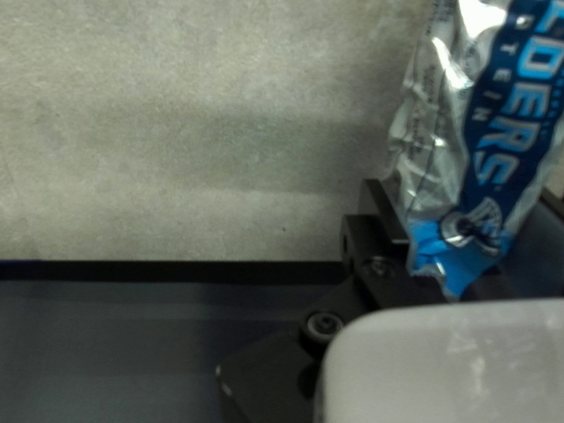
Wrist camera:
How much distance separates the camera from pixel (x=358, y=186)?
0.230 metres
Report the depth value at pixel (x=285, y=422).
0.086 metres
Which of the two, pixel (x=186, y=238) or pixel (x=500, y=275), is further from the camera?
pixel (x=186, y=238)
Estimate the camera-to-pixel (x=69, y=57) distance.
0.170 metres
